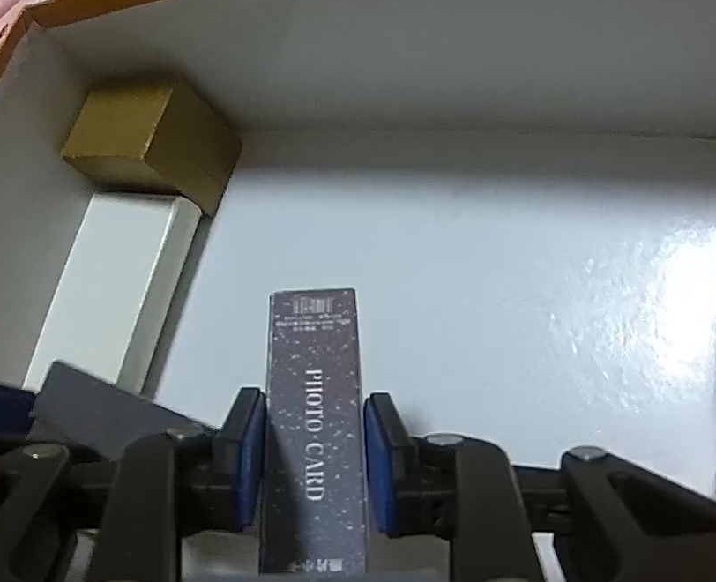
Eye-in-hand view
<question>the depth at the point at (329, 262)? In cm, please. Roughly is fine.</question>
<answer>28 cm.</answer>
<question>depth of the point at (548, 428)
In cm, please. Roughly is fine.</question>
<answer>22 cm.</answer>
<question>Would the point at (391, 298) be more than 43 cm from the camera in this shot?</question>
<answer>No.</answer>
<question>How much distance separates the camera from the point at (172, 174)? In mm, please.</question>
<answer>282 mm.</answer>
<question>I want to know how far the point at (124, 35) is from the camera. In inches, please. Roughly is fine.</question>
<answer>10 in.</answer>
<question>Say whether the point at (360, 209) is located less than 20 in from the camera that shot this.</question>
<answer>Yes.</answer>
